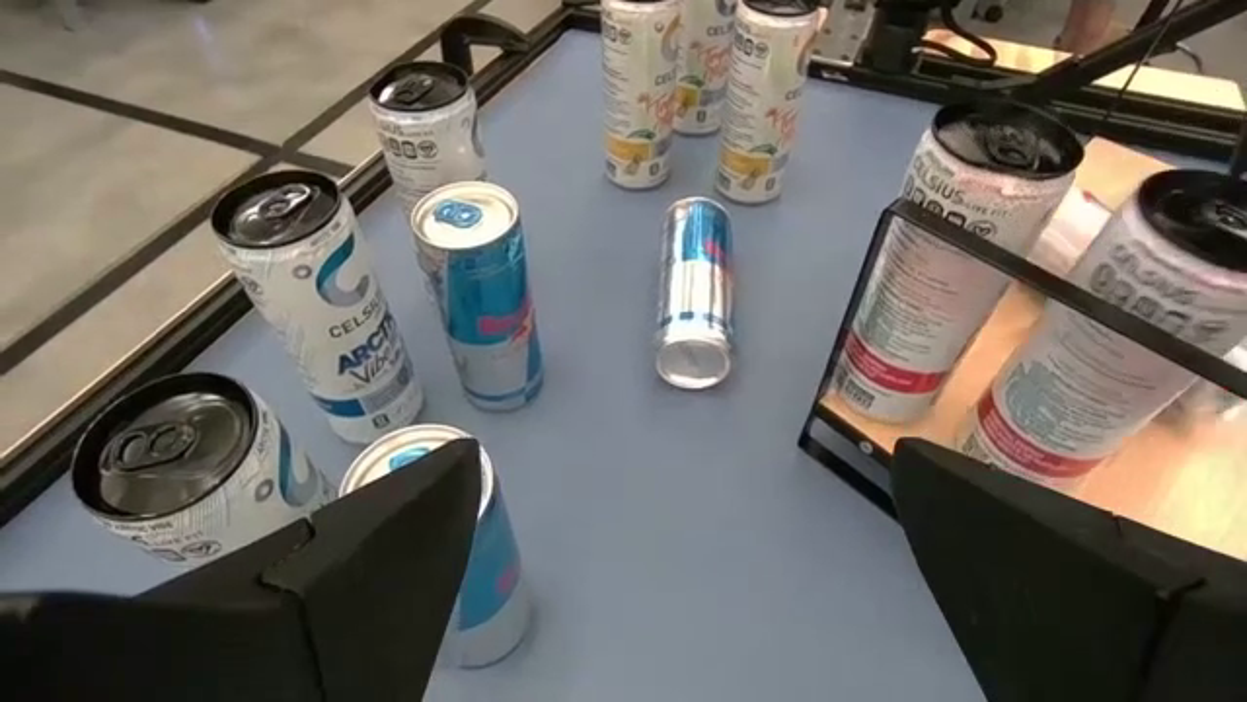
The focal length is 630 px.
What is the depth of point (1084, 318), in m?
0.226
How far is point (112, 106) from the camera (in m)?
2.185
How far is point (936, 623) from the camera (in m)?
0.318
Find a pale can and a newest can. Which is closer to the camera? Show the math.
Pale can: pixel (643, 59), depth: about 44.0 cm
Newest can: pixel (464, 221), depth: about 29.9 cm
Compare the depths: 29.9 < 44.0
Closer: newest can
